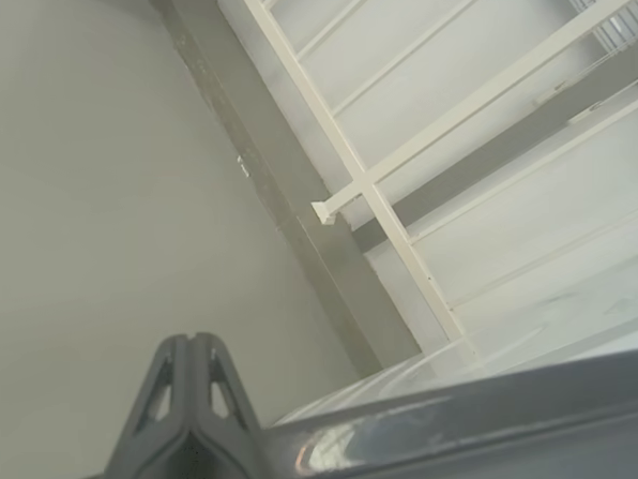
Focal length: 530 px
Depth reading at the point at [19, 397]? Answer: 23.4 inches
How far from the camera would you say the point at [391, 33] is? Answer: 44.4 inches
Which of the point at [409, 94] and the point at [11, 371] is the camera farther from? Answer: the point at [409, 94]
